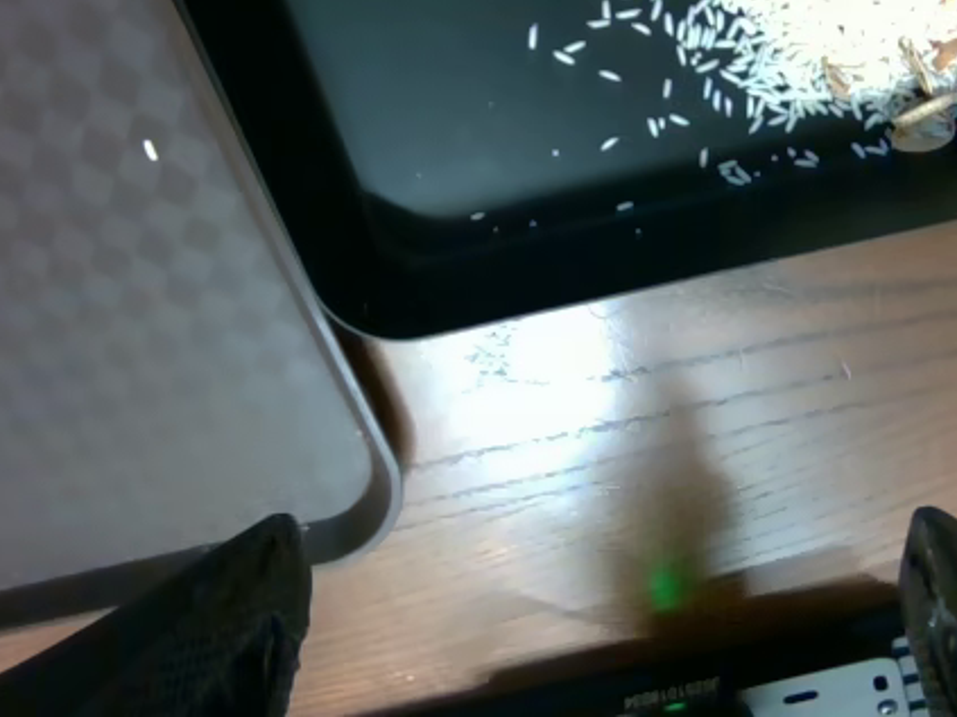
> State the distance between the gripper fingertips and the black tray at pixel x=363, y=5. [cm] Tell me briefly.
Something like 19 cm.
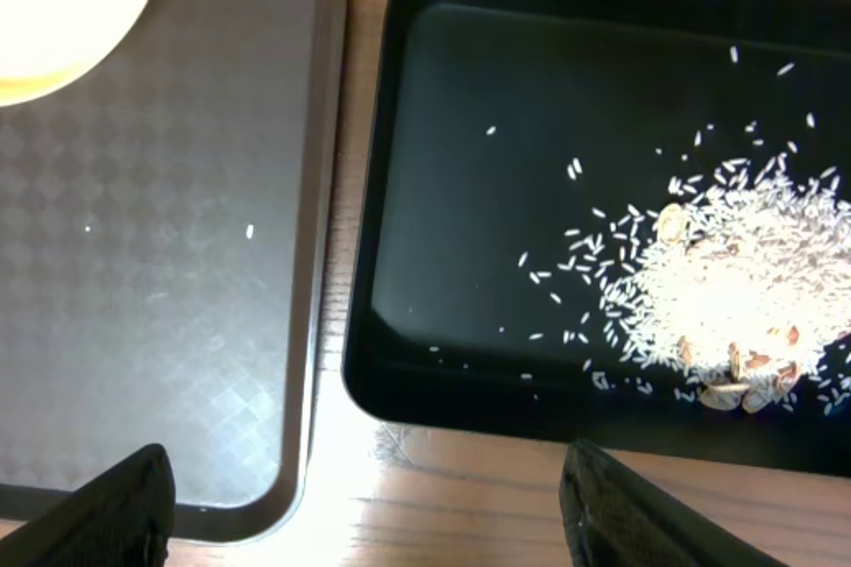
> State the distance between the gripper fingertips and the black tray at pixel x=597, y=79. [cm] Tell me briefly.
Something like 21 cm.
